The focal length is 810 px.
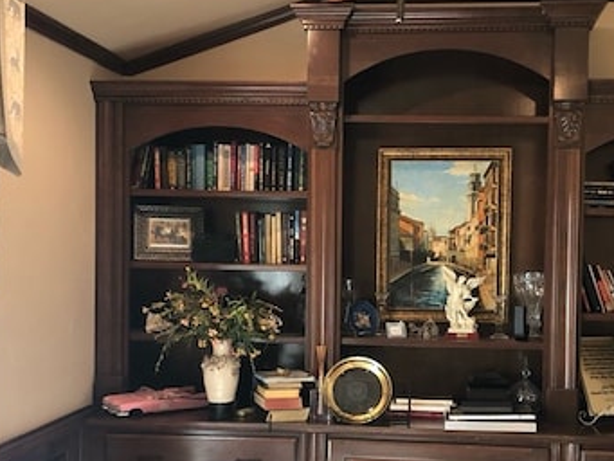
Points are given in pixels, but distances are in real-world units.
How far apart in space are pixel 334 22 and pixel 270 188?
74cm

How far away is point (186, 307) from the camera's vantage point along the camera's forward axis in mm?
3382

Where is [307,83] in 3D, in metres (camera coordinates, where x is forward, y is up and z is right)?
(3.41, 0.60, 0.00)

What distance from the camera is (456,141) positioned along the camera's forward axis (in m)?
3.67

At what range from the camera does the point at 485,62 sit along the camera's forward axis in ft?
12.1

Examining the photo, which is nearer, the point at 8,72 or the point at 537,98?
the point at 8,72

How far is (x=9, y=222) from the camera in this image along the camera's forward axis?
292 centimetres

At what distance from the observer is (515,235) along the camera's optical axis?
3621 mm

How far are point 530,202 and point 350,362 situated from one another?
111 centimetres

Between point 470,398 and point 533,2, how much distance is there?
1.71 m

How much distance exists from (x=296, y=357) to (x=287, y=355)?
1.7 inches

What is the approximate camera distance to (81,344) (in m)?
3.48

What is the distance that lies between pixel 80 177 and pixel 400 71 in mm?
1489

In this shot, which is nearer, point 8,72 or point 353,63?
point 8,72

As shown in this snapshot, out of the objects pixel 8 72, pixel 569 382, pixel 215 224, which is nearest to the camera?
pixel 8 72

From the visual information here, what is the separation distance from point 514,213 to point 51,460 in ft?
7.21

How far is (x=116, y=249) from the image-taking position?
3.60 metres

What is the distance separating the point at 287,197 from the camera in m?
3.55

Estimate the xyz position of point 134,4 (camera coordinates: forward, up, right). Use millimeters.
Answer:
(3327, 885, -676)

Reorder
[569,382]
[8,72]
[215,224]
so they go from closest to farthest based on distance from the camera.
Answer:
[8,72]
[569,382]
[215,224]

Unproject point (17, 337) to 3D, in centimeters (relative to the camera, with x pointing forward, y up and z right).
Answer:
(296, -39, -104)

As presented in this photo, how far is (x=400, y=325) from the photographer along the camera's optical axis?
3.48 meters

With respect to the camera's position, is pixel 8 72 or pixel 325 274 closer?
pixel 8 72
